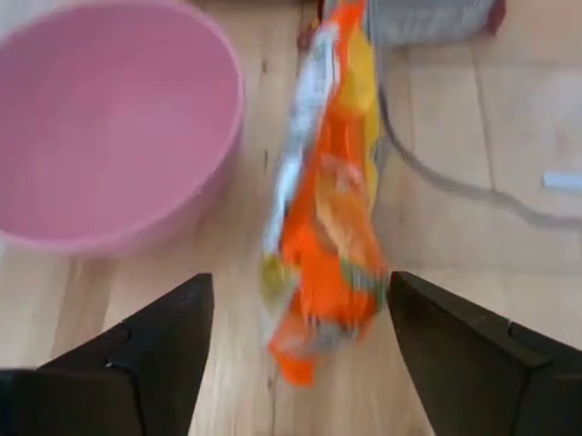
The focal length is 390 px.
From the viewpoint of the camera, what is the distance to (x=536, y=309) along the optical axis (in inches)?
8.44

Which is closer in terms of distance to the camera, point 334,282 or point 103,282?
point 334,282

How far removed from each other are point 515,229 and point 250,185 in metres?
0.159

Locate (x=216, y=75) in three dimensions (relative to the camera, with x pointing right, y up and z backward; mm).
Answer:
(-41, 78, -214)

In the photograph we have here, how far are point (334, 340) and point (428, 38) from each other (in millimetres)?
237

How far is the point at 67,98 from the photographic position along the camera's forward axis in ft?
0.768

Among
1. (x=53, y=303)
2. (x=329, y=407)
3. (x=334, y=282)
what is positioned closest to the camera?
(x=334, y=282)

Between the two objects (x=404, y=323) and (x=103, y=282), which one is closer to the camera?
(x=404, y=323)

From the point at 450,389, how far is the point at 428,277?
0.491ft

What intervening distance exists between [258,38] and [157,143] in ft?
0.386

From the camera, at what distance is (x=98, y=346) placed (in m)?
0.063

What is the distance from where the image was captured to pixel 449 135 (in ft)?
0.848

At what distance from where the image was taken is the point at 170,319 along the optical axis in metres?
0.074

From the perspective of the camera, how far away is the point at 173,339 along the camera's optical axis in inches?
2.81

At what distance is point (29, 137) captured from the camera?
0.715 feet

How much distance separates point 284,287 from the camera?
11.1 centimetres

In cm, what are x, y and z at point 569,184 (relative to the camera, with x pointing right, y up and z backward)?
(16.7, 2.0, -24.2)

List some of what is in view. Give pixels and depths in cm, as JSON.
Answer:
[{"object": "packet", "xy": [329, 206], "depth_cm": 11.8}]
